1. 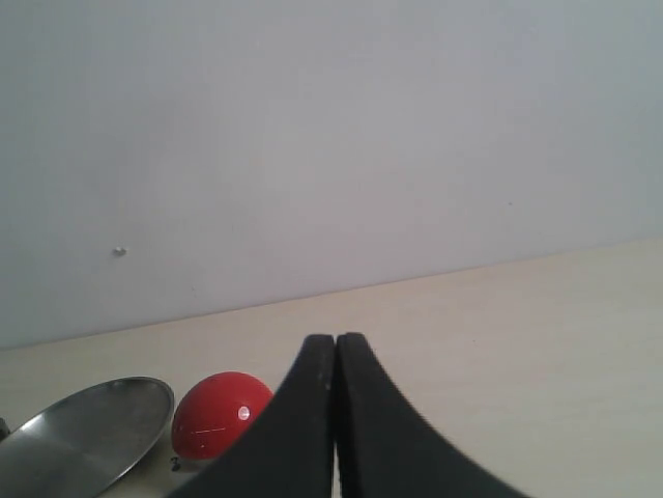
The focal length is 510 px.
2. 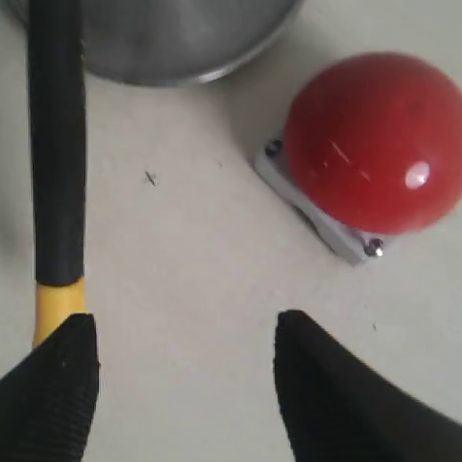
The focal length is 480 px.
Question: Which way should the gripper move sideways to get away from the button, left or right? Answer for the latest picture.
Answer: Left.

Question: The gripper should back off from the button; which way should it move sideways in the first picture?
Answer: Right.

